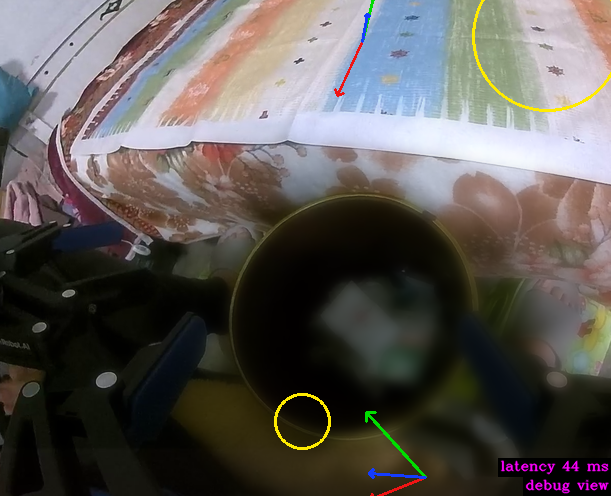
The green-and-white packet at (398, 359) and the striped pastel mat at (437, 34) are 42.8cm apart.
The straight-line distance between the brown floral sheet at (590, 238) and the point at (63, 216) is 115.1cm.
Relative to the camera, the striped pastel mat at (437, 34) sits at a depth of 31.2cm.
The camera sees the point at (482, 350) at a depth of 8.7cm.
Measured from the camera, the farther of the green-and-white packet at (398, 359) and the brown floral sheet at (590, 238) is the green-and-white packet.
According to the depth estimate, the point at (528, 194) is 22.3cm from the camera.
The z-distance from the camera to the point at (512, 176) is 22.4cm.
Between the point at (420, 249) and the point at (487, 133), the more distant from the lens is the point at (420, 249).
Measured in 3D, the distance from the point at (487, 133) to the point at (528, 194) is 6.7cm.
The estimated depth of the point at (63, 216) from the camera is 74.6cm.
